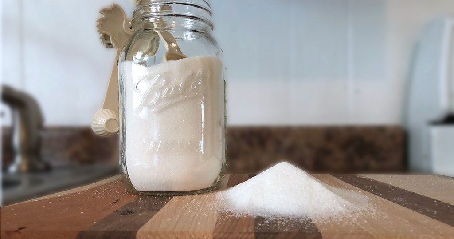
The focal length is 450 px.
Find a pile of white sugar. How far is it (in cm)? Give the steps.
Pixel: (289, 197)
Opposite edges: (217, 194), (366, 199)
Apparent size = √((366 − 217)² + (199 − 194)²) = 149 px
True size ≈ 12.0 cm
Depth = focal length × true size ÷ apparent size = 450 × 12.0 ÷ 149 = 36.2 cm
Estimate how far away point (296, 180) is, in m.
0.375
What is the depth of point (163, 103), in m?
0.389
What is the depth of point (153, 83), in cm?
39.1
